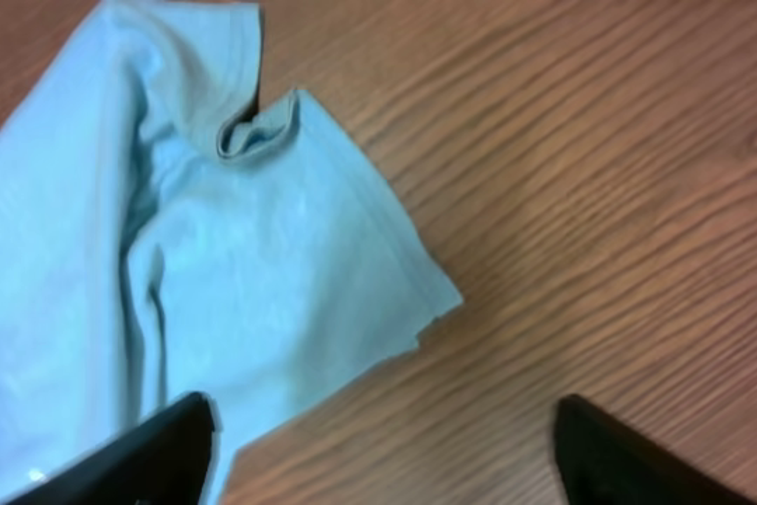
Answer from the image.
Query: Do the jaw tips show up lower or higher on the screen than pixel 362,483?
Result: Higher.
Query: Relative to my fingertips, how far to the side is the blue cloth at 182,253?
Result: 10.5 centimetres to the left.
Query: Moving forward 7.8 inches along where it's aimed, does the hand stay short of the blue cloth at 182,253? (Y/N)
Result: N.
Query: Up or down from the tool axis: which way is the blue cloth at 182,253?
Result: Down.
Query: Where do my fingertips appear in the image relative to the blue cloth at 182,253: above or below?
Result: Below.
